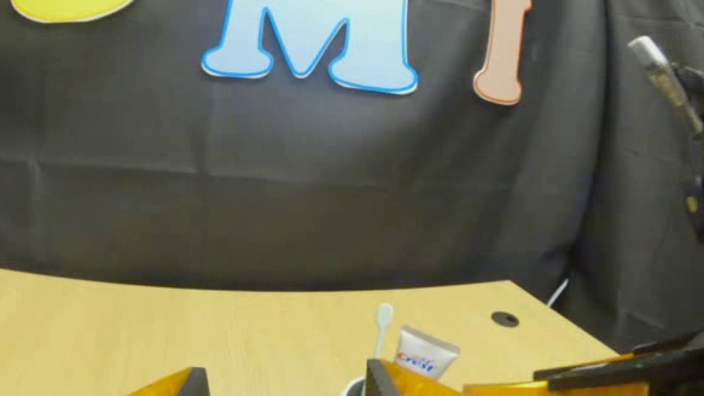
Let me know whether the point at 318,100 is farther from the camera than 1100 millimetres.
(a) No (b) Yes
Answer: (a) No
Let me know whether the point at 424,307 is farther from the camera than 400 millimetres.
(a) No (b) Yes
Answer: (b) Yes
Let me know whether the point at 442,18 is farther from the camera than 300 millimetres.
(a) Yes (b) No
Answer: (a) Yes
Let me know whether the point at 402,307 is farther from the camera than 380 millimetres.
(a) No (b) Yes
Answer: (b) Yes
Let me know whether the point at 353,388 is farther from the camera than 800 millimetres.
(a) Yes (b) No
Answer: (b) No
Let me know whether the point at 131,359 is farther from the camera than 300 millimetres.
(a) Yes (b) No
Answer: (a) Yes
